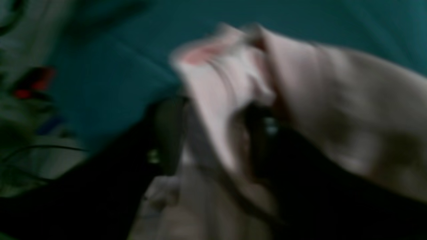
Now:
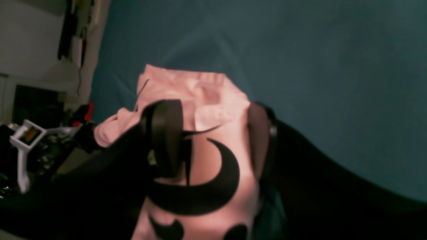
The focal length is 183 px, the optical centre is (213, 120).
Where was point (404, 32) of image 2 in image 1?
out of view
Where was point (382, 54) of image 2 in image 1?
out of view
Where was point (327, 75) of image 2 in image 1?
out of view
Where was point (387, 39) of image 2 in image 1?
out of view
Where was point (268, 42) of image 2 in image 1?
out of view
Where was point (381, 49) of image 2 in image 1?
out of view
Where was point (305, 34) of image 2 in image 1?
out of view
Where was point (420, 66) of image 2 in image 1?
out of view
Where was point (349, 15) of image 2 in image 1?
out of view
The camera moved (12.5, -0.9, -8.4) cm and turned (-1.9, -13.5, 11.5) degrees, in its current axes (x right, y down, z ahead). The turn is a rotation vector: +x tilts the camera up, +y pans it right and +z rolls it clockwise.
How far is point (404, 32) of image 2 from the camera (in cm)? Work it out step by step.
Same point in image 1: out of view, so can't triangulate
Estimated depth ≈ 9.4 cm
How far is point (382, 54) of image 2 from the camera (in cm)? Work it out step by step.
Same point in image 1: out of view, so can't triangulate
Estimated depth ≈ 9.9 cm
